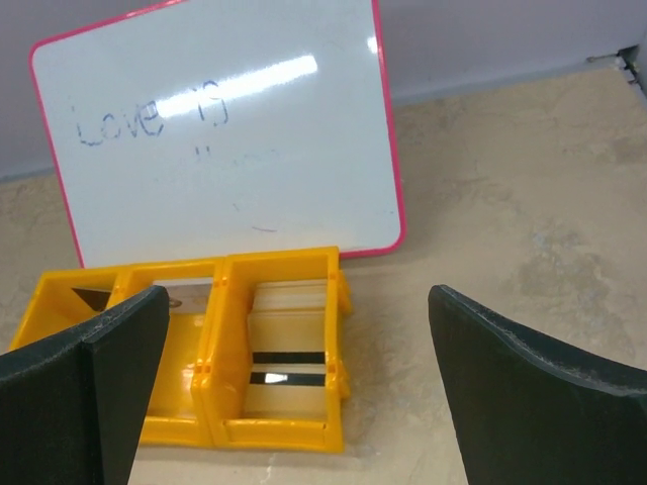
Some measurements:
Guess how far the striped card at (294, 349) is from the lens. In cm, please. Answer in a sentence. Relative to the camera, the striped card at (294, 349) sits at a depth of 44.3 centimeters.
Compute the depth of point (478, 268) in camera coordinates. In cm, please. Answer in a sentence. Point (478, 268) is at a depth of 46.7 centimeters.
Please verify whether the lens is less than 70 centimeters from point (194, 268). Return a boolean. True
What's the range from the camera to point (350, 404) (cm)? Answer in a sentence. The camera is separated from point (350, 404) by 41.7 centimeters.
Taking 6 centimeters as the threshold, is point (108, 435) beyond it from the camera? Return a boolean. True
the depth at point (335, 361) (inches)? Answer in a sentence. From the lens, point (335, 361) is about 14.4 inches away.
